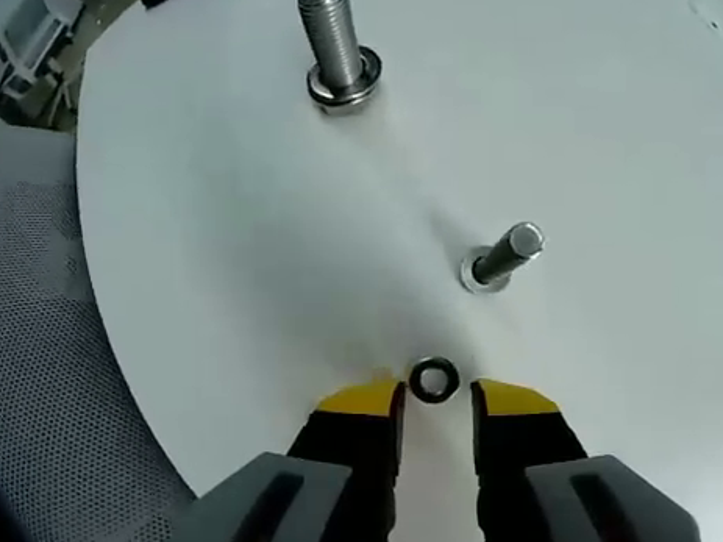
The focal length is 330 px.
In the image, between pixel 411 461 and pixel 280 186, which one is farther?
pixel 280 186

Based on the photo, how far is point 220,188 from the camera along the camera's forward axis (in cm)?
15.2

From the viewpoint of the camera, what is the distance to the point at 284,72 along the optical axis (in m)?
0.157

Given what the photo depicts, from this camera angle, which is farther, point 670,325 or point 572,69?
point 572,69

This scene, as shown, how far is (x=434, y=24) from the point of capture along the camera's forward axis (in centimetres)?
14.6

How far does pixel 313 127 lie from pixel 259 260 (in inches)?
2.67

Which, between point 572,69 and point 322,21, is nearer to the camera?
point 322,21

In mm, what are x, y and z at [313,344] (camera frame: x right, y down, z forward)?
(-21, 30, 133)

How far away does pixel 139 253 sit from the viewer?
0.158 meters

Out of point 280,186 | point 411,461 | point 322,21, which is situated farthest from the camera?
point 280,186

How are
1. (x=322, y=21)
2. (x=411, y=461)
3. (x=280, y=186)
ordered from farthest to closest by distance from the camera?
(x=280, y=186), (x=411, y=461), (x=322, y=21)

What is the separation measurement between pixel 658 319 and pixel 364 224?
0.475ft

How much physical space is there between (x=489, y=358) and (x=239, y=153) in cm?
15.1

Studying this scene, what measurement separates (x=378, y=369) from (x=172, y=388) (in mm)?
111

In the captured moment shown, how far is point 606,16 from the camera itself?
0.128m

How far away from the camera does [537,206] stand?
123 millimetres

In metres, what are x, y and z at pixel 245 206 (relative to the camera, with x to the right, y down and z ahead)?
(-0.056, -0.029, 0.148)

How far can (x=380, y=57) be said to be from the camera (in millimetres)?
148

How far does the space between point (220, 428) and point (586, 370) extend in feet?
0.547

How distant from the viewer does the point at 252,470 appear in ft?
0.207

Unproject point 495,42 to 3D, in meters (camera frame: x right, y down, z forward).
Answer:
(0.071, -0.127, 0.138)

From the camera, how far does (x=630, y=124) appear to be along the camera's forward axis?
0.118 metres

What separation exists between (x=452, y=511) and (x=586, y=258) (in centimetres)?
12.7
